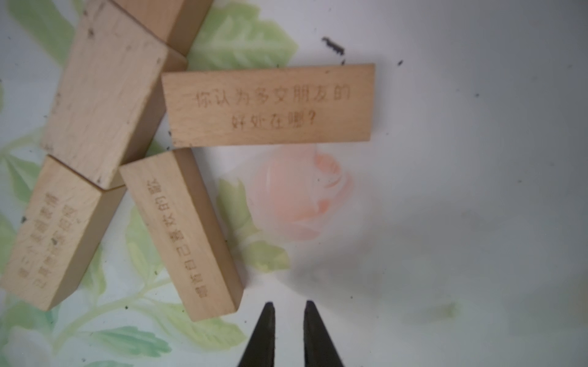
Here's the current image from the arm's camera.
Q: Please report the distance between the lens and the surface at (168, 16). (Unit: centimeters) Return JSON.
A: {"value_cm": 7.3}
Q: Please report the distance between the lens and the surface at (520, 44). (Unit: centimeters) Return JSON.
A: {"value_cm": 8.1}
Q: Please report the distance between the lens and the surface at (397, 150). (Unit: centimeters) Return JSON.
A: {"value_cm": 9.4}
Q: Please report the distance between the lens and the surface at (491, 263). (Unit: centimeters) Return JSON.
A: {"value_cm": 10.8}
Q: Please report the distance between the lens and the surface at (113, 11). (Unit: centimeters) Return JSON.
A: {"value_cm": 7.1}
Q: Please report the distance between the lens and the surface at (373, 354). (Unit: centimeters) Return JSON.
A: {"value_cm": 12.8}
